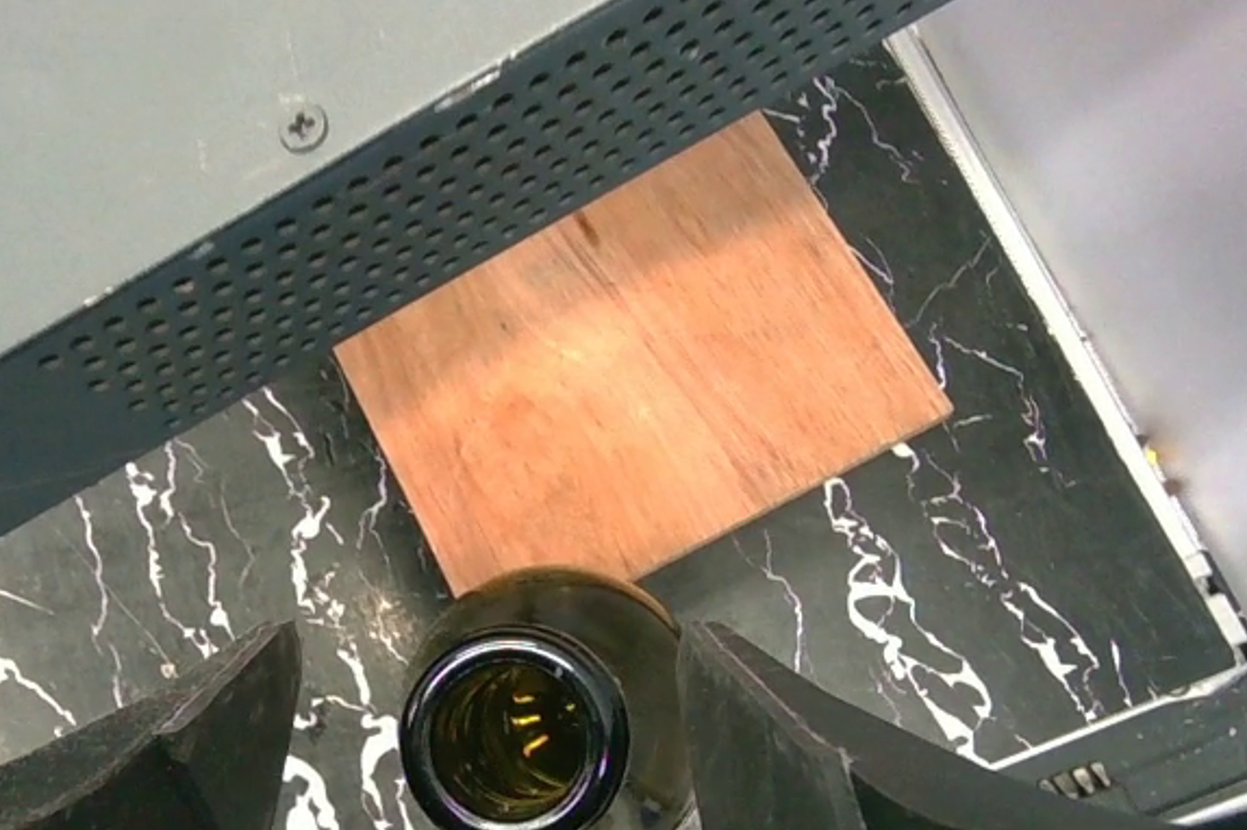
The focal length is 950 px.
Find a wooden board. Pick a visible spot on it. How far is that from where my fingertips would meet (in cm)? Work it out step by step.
Where the fingertips would meet: at (449, 634), depth ≈ 14.9 cm
Wooden board: at (644, 359), depth ≈ 41.0 cm
Ahead = object depth − fingertip depth = 41.0 − 14.9 = 26.1 cm
Right of the fingertips ≈ 7.1 cm
Down from the fingertips ≈ -8.8 cm
Total distance = √(ahead² + right² + down²) = √(26.1² + 7.1² + (-8.8)²) = 28.4 cm
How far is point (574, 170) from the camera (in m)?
0.135
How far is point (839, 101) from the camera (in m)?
0.435
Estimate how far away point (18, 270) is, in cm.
11.3
